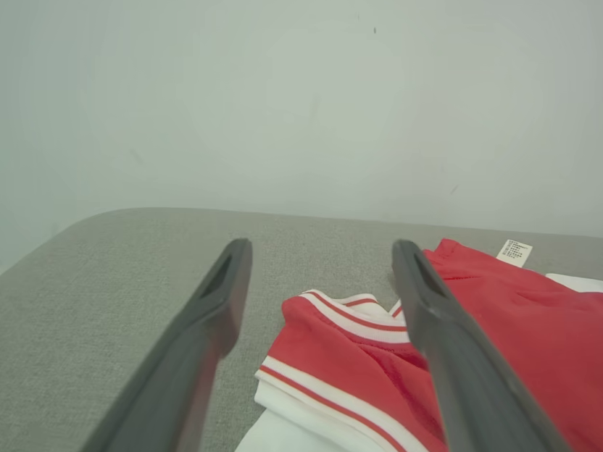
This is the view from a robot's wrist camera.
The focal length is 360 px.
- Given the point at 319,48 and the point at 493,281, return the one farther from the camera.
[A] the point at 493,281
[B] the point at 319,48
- [B]
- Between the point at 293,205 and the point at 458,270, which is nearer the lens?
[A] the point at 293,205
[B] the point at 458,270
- [B]
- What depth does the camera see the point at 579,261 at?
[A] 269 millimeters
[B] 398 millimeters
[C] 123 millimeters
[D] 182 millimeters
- [B]
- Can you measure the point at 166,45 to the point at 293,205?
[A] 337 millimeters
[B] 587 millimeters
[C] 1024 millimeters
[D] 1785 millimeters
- [A]
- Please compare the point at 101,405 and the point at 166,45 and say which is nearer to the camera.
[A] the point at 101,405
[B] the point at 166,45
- [A]
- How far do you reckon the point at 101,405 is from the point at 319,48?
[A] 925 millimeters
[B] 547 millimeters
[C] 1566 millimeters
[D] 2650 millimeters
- [B]
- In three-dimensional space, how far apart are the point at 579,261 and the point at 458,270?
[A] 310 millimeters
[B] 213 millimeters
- [B]
